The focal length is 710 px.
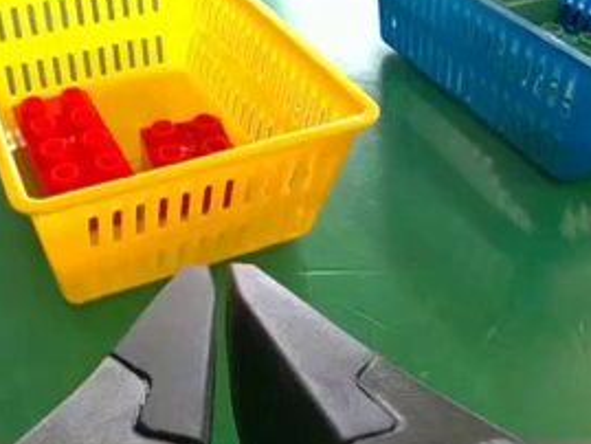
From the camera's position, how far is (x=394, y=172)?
293 millimetres

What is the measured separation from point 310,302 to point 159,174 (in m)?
0.073

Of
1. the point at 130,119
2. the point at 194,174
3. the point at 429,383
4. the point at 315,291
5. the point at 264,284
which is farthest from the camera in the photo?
the point at 130,119

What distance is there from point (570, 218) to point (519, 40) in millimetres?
67

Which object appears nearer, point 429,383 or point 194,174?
point 194,174

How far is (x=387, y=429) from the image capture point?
6.5 centimetres

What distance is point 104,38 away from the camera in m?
0.302

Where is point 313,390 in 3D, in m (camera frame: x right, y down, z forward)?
(0.001, 0.016, 0.070)

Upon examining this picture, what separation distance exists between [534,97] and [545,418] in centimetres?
12.4

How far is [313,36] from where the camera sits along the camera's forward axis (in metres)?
0.372

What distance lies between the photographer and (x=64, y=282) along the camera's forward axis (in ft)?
0.687

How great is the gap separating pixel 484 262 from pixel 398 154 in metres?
0.063

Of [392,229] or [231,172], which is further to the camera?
[392,229]

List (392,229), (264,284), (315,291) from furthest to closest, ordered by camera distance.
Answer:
1. (392,229)
2. (315,291)
3. (264,284)

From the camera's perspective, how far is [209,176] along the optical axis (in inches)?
7.86

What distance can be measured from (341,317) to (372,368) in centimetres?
15.9

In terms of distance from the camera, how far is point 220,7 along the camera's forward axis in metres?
0.290

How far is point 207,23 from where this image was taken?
0.301 metres

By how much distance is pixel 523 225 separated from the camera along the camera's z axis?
277 millimetres

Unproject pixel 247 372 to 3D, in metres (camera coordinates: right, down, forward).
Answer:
(-0.006, 0.019, 0.093)

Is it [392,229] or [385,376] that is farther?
[392,229]

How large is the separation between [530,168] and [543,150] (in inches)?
0.44

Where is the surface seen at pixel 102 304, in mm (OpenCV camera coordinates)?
(-62, 27, 227)
